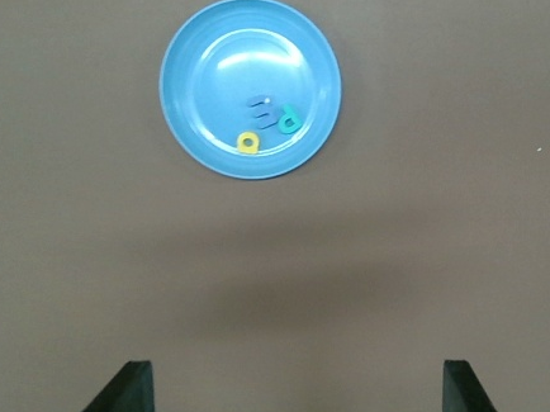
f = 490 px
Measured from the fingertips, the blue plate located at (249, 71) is 45 centimeters away.
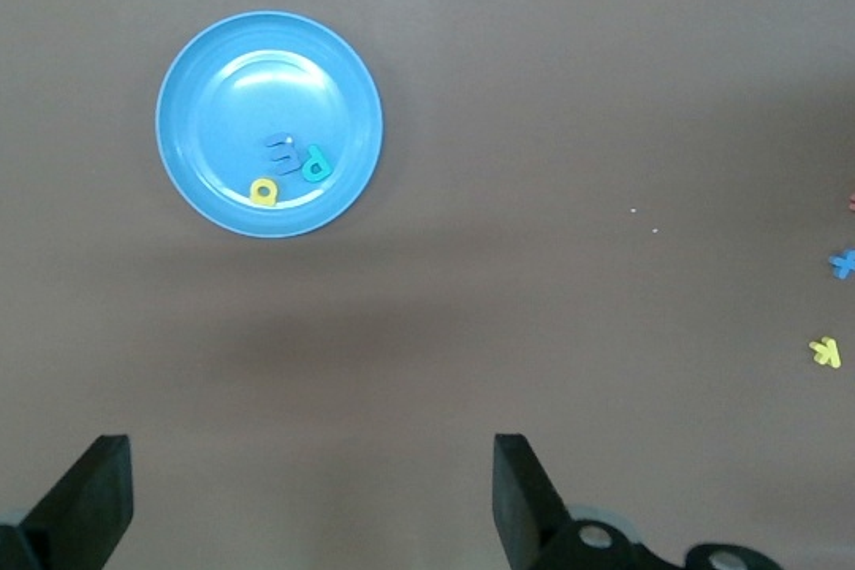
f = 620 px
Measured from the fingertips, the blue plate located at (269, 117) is 43 centimeters away.
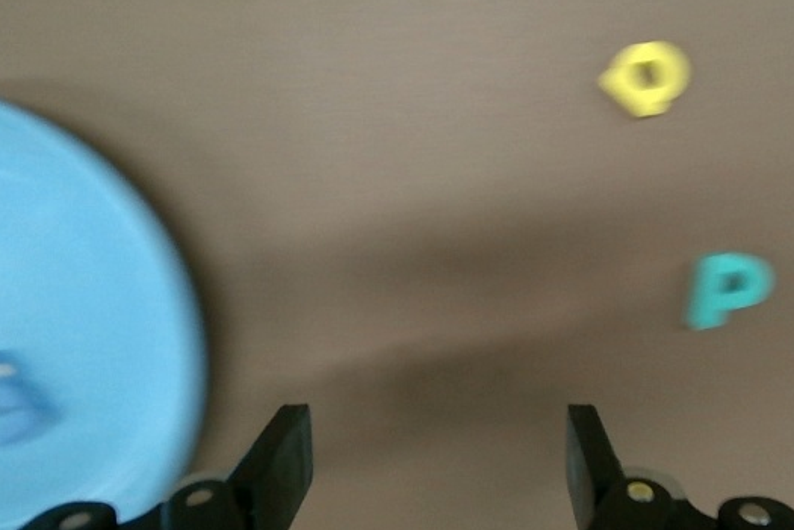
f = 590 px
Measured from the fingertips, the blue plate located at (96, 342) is 15 centimeters away.
